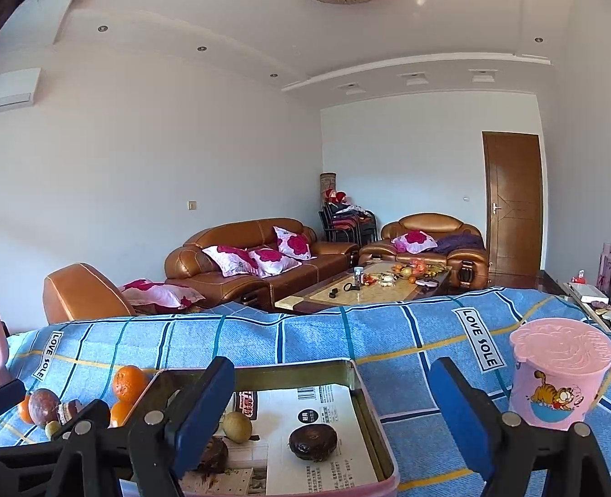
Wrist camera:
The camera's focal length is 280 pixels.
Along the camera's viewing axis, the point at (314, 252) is 3.41 m out.
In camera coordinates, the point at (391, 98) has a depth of 3.94 m.
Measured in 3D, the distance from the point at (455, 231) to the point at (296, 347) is 3.62 m.
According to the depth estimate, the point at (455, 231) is 3.31 m from the camera.
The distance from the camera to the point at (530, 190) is 3.05 m.
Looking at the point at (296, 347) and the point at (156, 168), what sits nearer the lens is the point at (296, 347).
